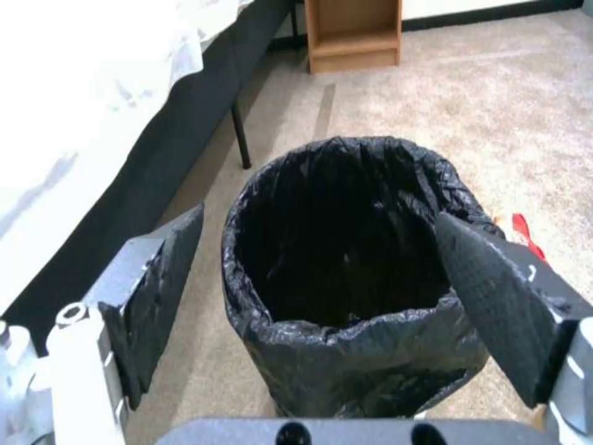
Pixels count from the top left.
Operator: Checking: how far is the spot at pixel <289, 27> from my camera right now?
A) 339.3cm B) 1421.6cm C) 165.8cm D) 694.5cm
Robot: C
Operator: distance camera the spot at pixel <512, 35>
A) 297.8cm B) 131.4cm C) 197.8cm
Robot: B
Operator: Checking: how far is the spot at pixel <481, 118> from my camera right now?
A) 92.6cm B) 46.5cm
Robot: A
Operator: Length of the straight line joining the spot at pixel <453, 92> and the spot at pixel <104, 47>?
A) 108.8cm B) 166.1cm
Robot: A
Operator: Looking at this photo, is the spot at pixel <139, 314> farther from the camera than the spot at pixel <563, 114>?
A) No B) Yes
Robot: A
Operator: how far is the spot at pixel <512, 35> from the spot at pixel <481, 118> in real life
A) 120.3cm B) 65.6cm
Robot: B
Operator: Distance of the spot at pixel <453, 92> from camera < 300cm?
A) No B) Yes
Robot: B
